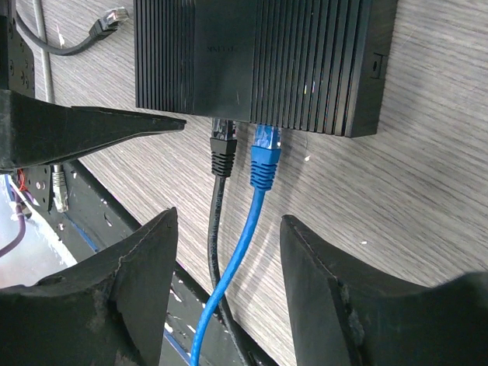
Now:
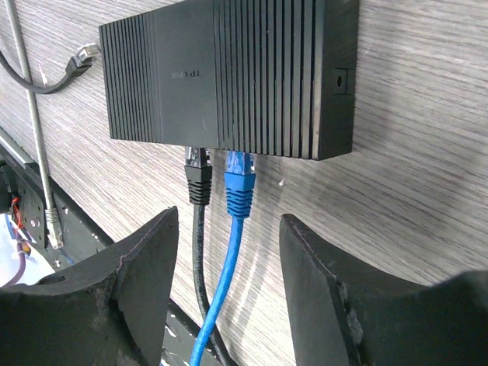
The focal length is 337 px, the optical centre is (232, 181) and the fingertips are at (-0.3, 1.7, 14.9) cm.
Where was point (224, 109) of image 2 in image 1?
[260, 85]
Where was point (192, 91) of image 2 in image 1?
[228, 65]
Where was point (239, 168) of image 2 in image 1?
[267, 142]
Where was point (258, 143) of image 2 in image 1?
[291, 119]
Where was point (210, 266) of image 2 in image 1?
[225, 235]
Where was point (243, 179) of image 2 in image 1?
[270, 153]
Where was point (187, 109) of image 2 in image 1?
[221, 83]
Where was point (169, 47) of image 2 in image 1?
[209, 20]
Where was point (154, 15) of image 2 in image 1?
out of view
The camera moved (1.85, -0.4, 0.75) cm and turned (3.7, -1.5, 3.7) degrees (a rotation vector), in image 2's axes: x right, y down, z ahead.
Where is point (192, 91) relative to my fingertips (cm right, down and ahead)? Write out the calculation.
In image 1: (228, 65)
Lens distortion: small
Corrected for the turn = (228, 65) rotated by (-3.7, 1.5, -3.7) degrees = (230, 89)
Shift in x = 230 - 192 = 38 px
Pixels from centre = 230 - 232 = -2 px
Depth = (focal length * move right - pixels from centre * move ahead) / shift = (337 * 1.85 - (-2) * 0.75) / 38 = (623.45 - (-1.5)) / 38 = 624.95 / 38 = 16.4 cm
Right of the camera = (x - centre x) * depth / focal length = (192 - 232) * 16.4 / 337 = -1.9 cm
Down from the camera = (y - centre y) * depth / focal length = (91 - 181) * 16.4 / 337 = -4.4 cm
From the fingertips = (right, down, depth) - fingertips = (-1.9, -4.4, 16.4) - (-0.3, 1.7, 14.9) = (-1.6, -6.1, 1.5) cm
Would closing now pinch that exact spot? no
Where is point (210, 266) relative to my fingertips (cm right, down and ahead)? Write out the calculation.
In image 1: (225, 235)
Lens distortion: small
Corrected for the turn = (225, 235) rotated by (-3.7, 1.5, -3.7) degrees = (238, 258)
Shift in x = 238 - 210 = 28 px
Pixels from centre = 238 - 232 = 6 px
Depth = (focal length * move right - pixels from centre * move ahead) / shift = (337 * 1.85 - 6 * 0.75) / 28 = (623.45 - 4.5) / 28 = 618.95 / 28 = 22.1 cm
Right of the camera = (x - centre x) * depth / focal length = (210 - 232) * 22.1 / 337 = -1.4 cm
Down from the camera = (y - centre y) * depth / focal length = (266 - 181) * 22.1 / 337 = 5.6 cm
From the fingertips = (right, down, depth) - fingertips = (-1.4, 5.6, 22.1) - (-0.3, 1.7, 14.9) = (-1.1, 3.9, 7.2) cm
Would closing now pinch that exact spot? no
